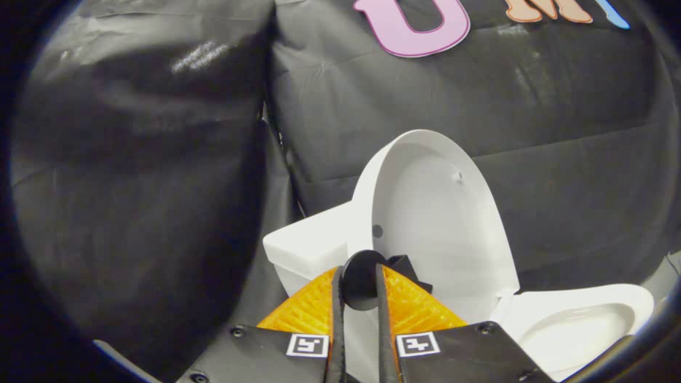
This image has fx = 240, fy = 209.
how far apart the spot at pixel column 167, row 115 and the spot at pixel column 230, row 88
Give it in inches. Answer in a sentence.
They're about 7.8 inches apart.
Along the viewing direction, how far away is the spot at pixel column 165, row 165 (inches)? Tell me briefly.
13.5 inches.
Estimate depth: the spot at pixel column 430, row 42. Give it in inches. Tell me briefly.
Close to 17.5 inches.
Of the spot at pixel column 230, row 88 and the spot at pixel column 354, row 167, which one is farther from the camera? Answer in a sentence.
The spot at pixel column 354, row 167 sits farther back.
